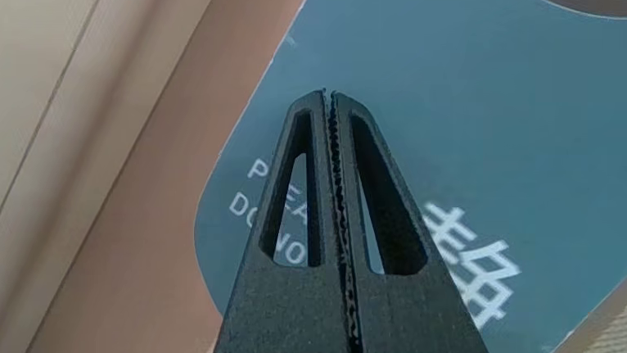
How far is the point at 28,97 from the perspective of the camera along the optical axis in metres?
0.416

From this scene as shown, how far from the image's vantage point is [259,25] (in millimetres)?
414

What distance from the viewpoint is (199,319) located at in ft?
1.323

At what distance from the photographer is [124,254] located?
51.1 cm

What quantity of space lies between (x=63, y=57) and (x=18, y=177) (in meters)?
0.119

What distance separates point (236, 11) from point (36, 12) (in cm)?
16.0

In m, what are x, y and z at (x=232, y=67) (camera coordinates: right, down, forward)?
(-0.069, -0.091, 0.434)

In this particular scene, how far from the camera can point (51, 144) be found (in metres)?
0.449

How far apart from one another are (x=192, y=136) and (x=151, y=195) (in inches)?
3.08

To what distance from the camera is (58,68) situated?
415 millimetres

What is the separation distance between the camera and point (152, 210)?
1.591ft

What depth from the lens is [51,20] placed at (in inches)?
15.39

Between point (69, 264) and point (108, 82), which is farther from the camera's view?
point (69, 264)

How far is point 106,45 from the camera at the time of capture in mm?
425

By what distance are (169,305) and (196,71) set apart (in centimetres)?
20.8

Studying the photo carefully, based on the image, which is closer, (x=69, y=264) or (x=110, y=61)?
(x=110, y=61)

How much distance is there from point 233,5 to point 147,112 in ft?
0.495

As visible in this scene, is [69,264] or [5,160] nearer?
[5,160]

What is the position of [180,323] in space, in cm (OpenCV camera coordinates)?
(-10.5, 11.6, 41.9)

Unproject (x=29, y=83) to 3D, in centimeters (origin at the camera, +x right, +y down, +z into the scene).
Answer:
(-23.1, -7.5, 41.0)

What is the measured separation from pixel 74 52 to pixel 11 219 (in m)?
0.171
